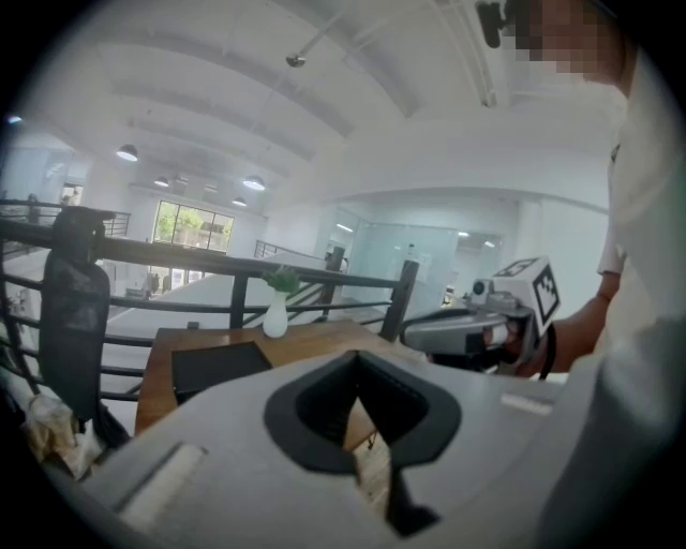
* **further back: the point at (x=302, y=308) or the point at (x=228, y=166):** the point at (x=228, y=166)
* **est. distance the point at (x=258, y=209) to the point at (x=302, y=308):** 615 centimetres
* **the point at (x=392, y=187) observed depth:** 203 centimetres
